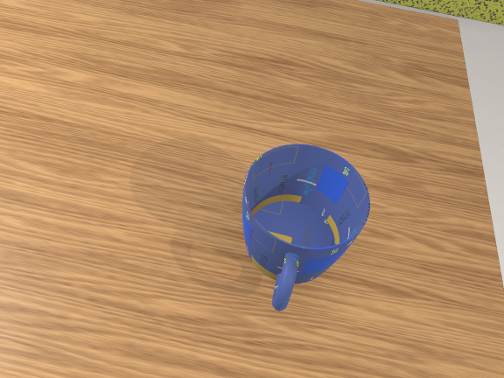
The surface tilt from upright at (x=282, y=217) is 90 deg.
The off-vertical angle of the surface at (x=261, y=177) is 5 deg.
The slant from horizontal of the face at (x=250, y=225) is 87 deg.
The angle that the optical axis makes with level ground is 54 deg.
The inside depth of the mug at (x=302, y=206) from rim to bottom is 0.066 m.
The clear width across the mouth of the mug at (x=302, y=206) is 0.088 m.
